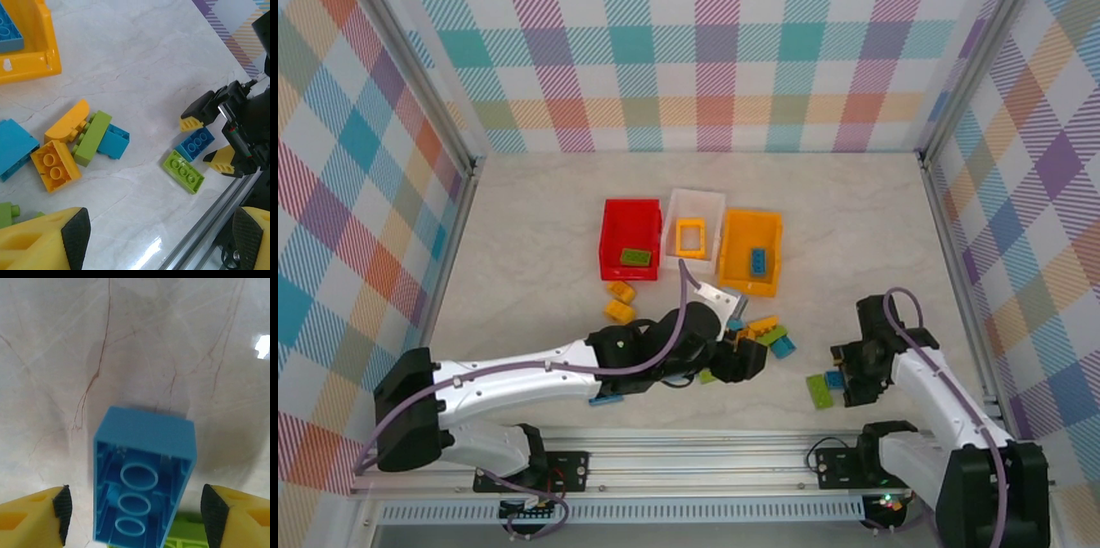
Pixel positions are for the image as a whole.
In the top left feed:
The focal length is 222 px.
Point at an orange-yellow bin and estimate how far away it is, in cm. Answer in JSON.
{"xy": [17, 64], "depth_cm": 23.8}
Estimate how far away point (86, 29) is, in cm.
34.9
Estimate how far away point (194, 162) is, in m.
0.349
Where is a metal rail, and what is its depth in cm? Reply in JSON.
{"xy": [231, 202], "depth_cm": 34.8}
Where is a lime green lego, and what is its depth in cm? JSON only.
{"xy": [184, 171], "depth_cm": 32.2}
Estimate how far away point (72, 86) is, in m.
0.303
